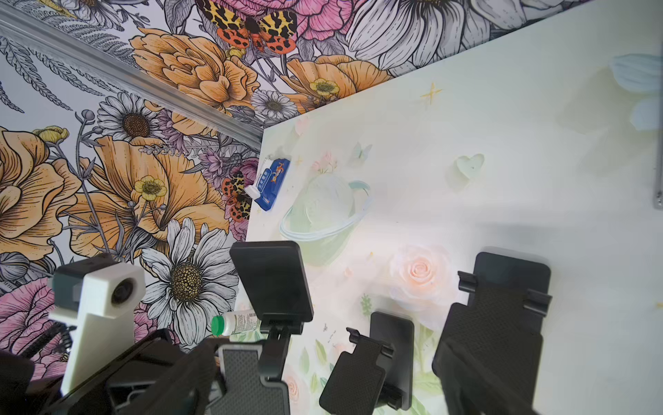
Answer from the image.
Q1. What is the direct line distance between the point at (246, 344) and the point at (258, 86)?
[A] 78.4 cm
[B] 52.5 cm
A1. B

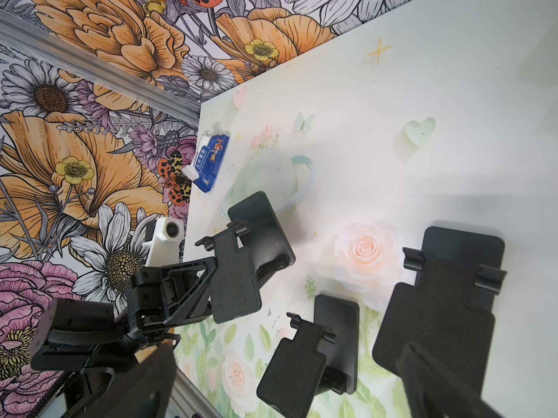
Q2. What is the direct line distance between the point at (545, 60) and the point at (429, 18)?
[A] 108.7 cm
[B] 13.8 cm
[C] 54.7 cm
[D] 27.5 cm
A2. B

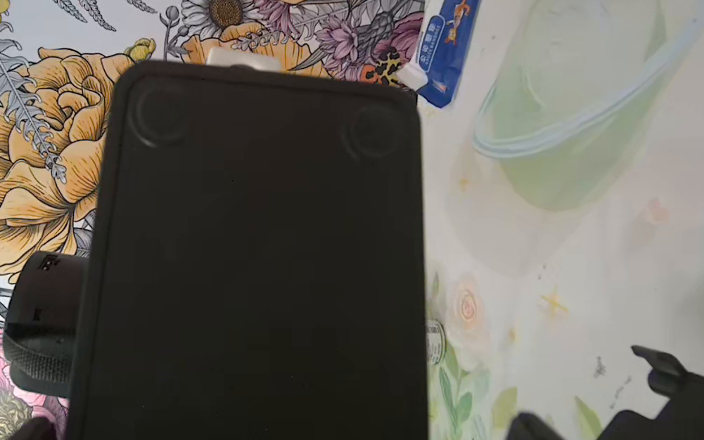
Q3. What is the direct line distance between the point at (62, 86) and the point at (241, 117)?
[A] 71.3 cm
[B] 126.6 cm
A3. A

